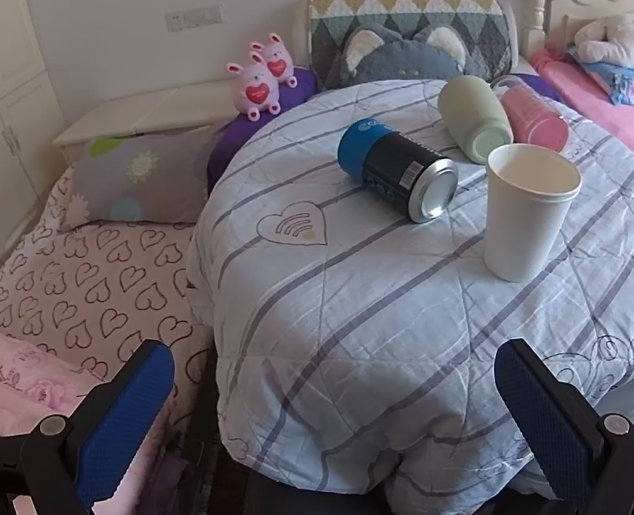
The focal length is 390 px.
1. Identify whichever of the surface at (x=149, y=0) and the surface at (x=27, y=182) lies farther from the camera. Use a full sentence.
Between the surface at (x=149, y=0) and the surface at (x=27, y=182), the more distant from the lens is the surface at (x=27, y=182).
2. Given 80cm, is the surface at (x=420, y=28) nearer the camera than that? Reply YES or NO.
NO
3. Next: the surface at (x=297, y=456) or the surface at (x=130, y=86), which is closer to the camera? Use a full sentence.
Out of the surface at (x=297, y=456) and the surface at (x=130, y=86), closest to the camera is the surface at (x=297, y=456).
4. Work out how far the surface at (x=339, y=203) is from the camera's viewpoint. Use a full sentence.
The surface at (x=339, y=203) sits 37.5cm from the camera.
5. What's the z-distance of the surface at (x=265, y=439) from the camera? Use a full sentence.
From the viewpoint of this photo, the surface at (x=265, y=439) is 33.0cm away.
